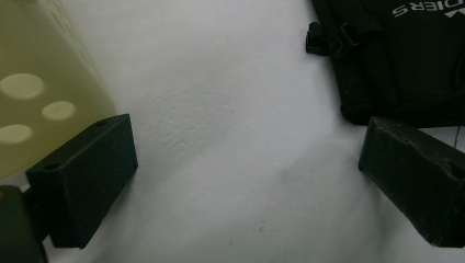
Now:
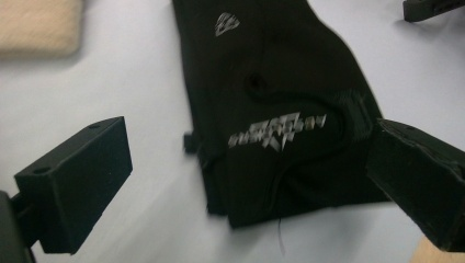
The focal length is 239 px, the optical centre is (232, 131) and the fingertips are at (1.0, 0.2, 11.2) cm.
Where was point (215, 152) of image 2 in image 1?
[373, 25]
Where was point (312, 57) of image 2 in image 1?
out of view
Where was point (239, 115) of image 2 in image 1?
out of view
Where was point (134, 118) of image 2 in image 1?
[244, 12]
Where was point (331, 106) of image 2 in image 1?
out of view
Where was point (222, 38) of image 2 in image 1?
out of view
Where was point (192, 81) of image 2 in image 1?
out of view
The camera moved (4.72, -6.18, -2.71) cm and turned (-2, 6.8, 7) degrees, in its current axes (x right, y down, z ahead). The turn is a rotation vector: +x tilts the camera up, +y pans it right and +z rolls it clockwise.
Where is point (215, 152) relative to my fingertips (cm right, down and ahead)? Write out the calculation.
Match in image 1: (373, 25)
Lens distortion: small
Corrected for the turn = (373, 25) rotated by (2, -6.8, -7) degrees = (326, 7)
Parallax in y = 7 - 152 = -145 px
Pixels from centre = 7 - 131 = -124 px
Depth = (focal length * move down - pixels from centre * move ahead) / parallax = (239 * (-6.18) - (-124) * (-2.71)) / (-145) = (-1477.02 - 336.04) / (-145) = -1813.06 / (-145) = 12.5 cm
Right of the camera = (x - centre x) * depth / focal length = (215 - 232) * 12.5 / 239 = -0.9 cm
Down from the camera = (y - centre y) * depth / focal length = (152 - 131) * 12.5 / 239 = 1.1 cm
Offset = (right, down, depth) - fingertips = (-0.9, 1.1, 12.5) - (1.0, 0.2, 11.2) = (-1.9, 0.9, 1.3) cm
If I closed now, would that point be between the fingertips? maybe
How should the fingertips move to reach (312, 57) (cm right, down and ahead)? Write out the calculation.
Match in image 1: out of view, so can't triangulate
Depth ~ 14.0 cm
Right of the camera = (x - centre x) * depth / focal length = (312 - 232) * 14.0 / 239 = 4.7 cm
Down from the camera = (y - centre y) * depth / focal length = (57 - 131) * 14.0 / 239 = -4.3 cm
Offset = (right, down, depth) - fingertips = (4.7, -4.3, 14.0) - (1.0, 0.2, 11.2) = (3.7, -4.5, 2.8) cm
If I closed now, would that point be between the fingertips? no
